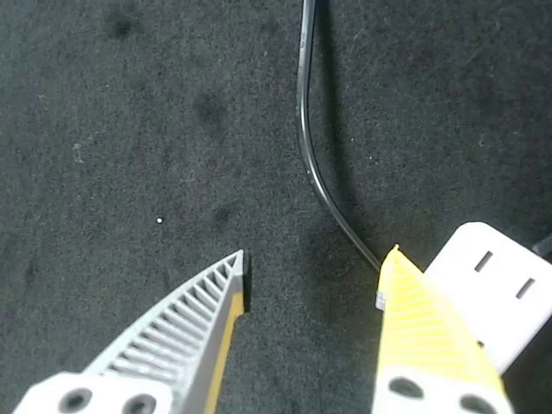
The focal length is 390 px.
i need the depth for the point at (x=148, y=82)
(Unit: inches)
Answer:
Looks like 6.9 inches.
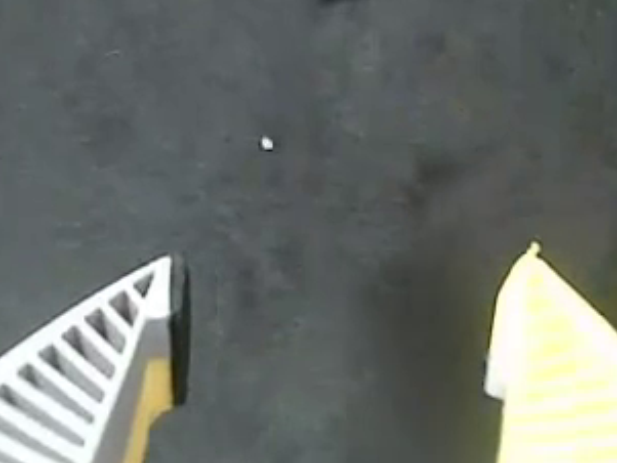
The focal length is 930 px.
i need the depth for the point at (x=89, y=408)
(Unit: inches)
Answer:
Looks like 3.9 inches.
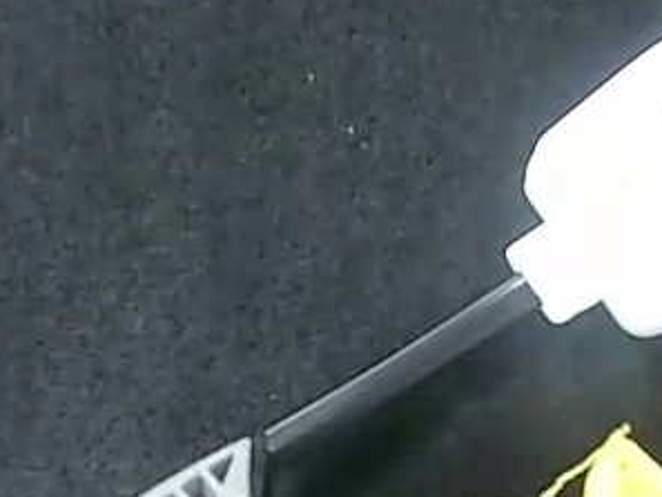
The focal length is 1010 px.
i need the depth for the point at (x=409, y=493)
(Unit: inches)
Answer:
Looks like 5.3 inches.
